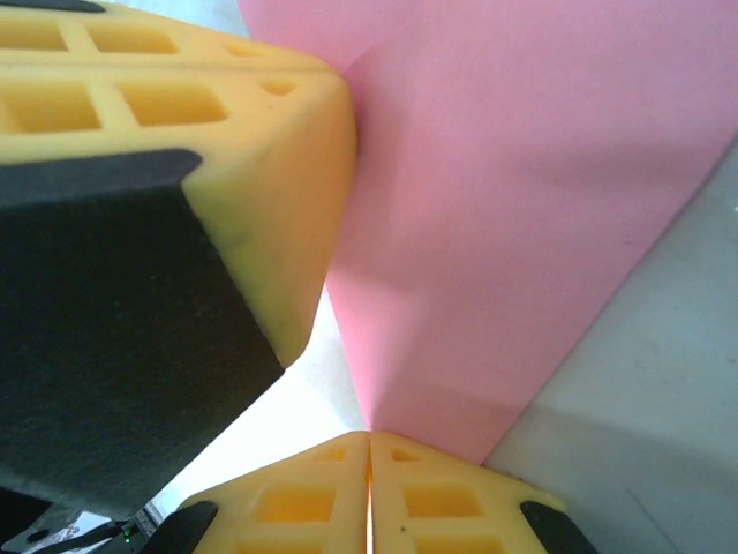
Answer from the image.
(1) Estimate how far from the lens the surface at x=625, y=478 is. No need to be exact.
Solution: roughly 2 inches
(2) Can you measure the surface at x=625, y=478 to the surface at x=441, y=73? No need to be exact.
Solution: roughly 2 inches
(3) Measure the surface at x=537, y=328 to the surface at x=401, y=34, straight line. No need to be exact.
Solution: roughly 2 inches
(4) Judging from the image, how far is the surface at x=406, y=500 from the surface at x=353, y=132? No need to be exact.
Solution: roughly 2 inches
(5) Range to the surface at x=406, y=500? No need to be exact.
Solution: roughly 3 inches
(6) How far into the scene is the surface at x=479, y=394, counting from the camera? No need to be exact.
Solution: roughly 3 inches
